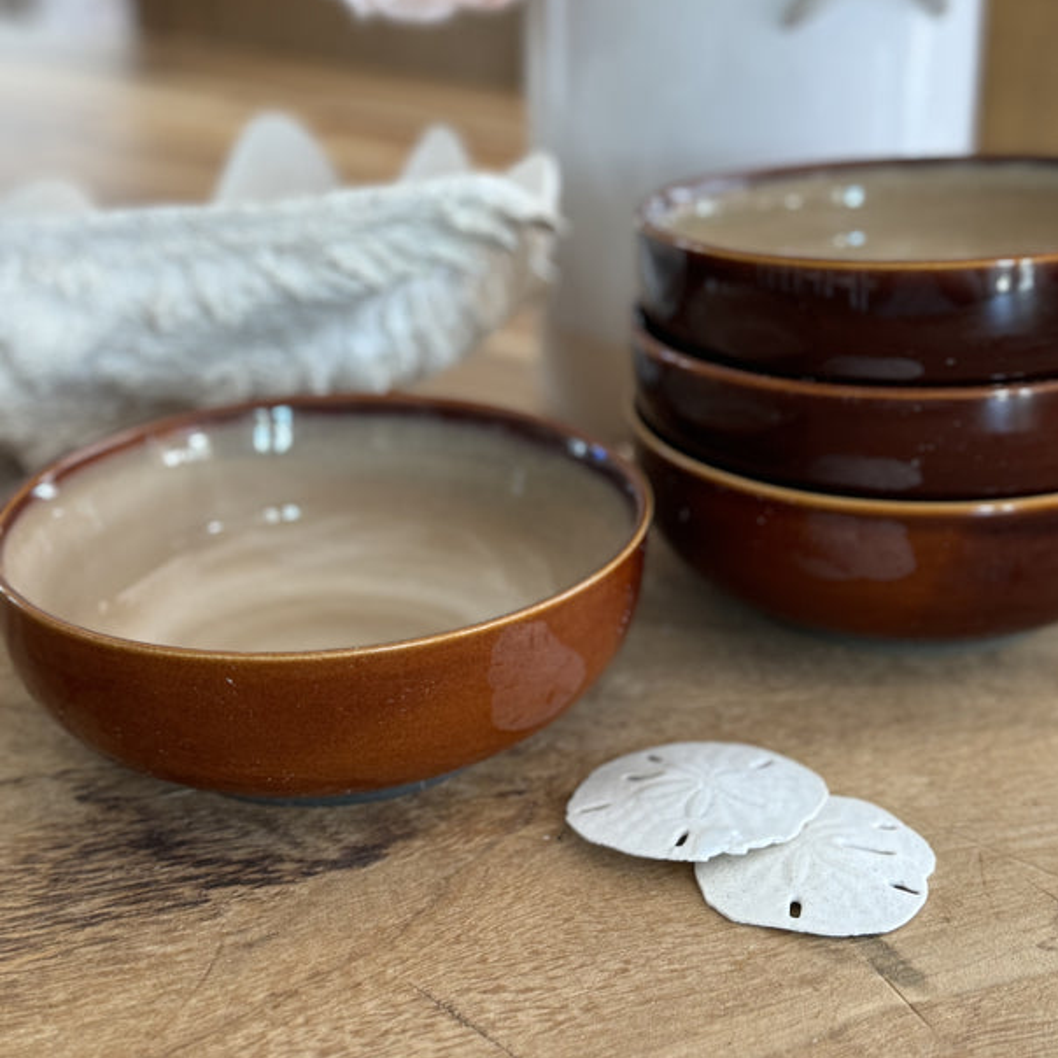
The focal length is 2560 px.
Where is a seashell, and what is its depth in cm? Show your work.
Location: (694, 801)
Opposite edges: (566, 811), (825, 792)
Size in the image = √((825 - 566)² + (811 - 792)²) = 260 px
Actual size ≈ 6.6 cm
Depth = focal length × actual size / size in the image = 2560 × 6.6 / 260 = 65.0 cm
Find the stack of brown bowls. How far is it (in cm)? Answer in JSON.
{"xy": [927, 384], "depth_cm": 69.0}
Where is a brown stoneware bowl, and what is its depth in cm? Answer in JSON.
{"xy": [927, 426], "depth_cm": 68.7}
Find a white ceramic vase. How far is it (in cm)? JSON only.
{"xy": [726, 63], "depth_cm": 86.2}
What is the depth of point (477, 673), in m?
0.618
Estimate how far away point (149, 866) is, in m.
0.641
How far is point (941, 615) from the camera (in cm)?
70.4
